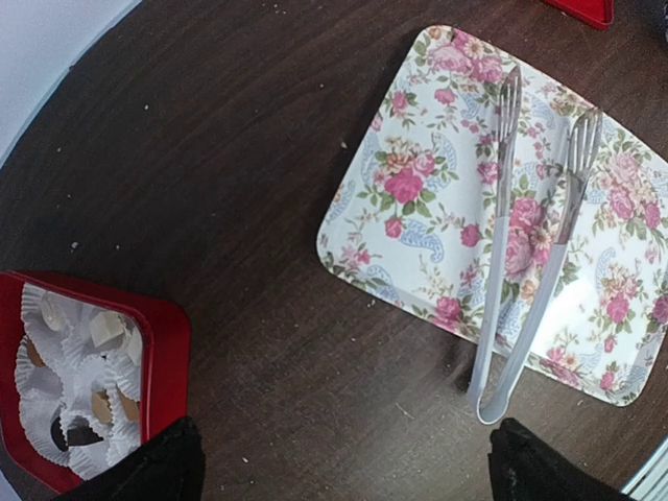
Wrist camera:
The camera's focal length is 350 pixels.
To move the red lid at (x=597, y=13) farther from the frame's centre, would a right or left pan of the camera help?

left

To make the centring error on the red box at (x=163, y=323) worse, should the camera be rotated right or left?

right

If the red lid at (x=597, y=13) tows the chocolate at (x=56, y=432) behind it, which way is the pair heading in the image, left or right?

right

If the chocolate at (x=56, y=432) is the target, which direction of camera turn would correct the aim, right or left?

left

